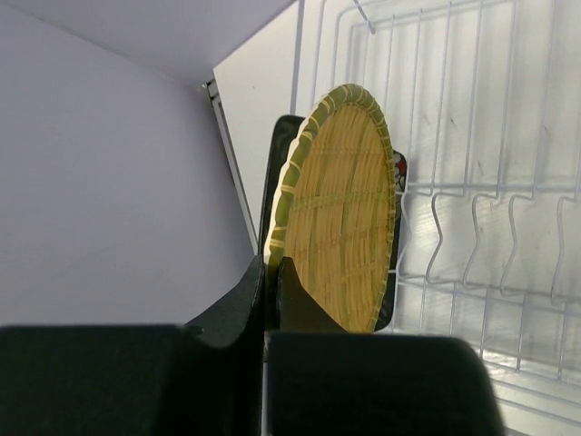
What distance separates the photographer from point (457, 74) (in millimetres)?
381

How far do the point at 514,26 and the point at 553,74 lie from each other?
63mm

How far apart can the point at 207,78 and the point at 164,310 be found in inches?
15.75

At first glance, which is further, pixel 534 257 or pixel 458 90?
pixel 458 90

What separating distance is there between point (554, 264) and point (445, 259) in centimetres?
9.6

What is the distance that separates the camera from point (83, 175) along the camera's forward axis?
0.409 meters

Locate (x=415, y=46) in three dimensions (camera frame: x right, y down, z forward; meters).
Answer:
(0.146, -0.200, 0.407)

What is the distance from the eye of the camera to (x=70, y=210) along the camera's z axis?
38.2 cm

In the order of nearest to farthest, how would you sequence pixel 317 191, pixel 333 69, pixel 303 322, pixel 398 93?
pixel 303 322, pixel 317 191, pixel 398 93, pixel 333 69

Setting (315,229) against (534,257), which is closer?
(315,229)

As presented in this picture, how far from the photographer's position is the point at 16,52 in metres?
0.400

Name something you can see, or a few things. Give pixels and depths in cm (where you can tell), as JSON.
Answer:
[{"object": "yellow woven plate", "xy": [340, 227], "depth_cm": 22.1}, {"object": "black square plate", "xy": [284, 145]}]

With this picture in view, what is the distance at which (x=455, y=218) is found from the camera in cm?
37.8

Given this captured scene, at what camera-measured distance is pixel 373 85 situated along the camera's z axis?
435 millimetres

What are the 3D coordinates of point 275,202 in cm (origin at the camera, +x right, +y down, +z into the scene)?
(-0.5, -0.7, 13.5)

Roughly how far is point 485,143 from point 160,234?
39.6 centimetres

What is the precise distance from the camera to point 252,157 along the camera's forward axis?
541 mm

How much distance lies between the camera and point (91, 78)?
1.532 feet
